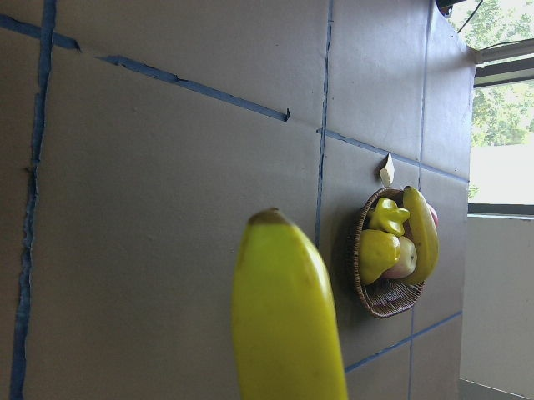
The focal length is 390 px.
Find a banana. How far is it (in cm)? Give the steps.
Location: (284, 328)
Opposite edges: (232, 315), (332, 300)
Apparent span = √((332 - 232)² + (315 - 300)²) = 101 px
Actual span ≈ 3.3 cm
Distance from the camera = focal length × actual span / apparent span = 390 × 3.3 / 101 = 12.7 cm
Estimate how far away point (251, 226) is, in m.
0.211
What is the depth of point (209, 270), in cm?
43.8
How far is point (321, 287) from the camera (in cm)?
12.9
